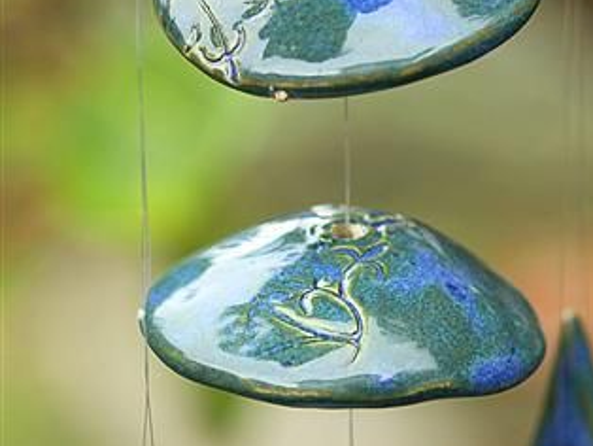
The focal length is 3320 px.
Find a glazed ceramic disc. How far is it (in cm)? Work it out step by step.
Location: (340, 316)
Endpoints: (148, 305), (537, 324)
Size in pixels = sqrt((537 - 148)^2 + (324 - 305)^2) = 389 px
Real size: about 7.3 cm
Depth = focal length * real size / size in pixels = 3320 * 7.3 / 389 = 62.3 cm
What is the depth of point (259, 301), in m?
0.623
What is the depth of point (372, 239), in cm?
64.0
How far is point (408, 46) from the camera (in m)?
0.598
